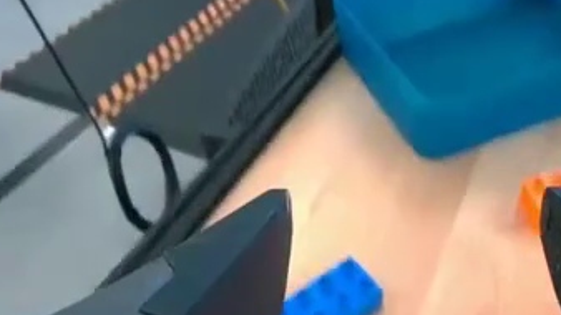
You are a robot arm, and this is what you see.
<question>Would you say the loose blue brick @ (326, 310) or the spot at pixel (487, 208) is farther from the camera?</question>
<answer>The spot at pixel (487, 208)</answer>
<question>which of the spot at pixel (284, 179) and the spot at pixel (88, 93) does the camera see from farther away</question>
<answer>The spot at pixel (88, 93)</answer>
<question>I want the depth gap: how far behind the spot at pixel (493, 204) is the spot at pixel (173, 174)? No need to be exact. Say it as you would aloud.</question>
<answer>One thousand one hundred forty-five millimetres</answer>
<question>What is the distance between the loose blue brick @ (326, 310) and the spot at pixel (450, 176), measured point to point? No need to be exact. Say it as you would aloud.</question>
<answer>One hundred forty-nine millimetres</answer>
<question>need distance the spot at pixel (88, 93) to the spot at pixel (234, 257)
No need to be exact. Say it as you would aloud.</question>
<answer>One thousand nine hundred seventy-six millimetres</answer>
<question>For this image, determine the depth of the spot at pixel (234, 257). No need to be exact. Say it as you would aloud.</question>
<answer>Seventy-nine millimetres</answer>
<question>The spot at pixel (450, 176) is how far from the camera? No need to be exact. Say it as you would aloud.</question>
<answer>Three hundred ninety-one millimetres</answer>
